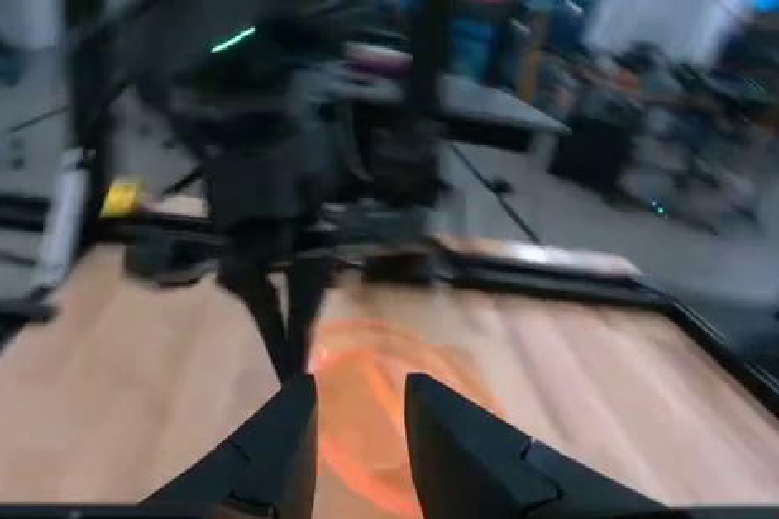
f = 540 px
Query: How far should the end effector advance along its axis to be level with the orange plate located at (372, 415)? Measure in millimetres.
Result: 286 millimetres
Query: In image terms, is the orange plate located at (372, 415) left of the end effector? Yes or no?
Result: No
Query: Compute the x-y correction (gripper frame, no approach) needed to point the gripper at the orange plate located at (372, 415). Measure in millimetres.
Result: Right by 34 millimetres / down by 190 millimetres
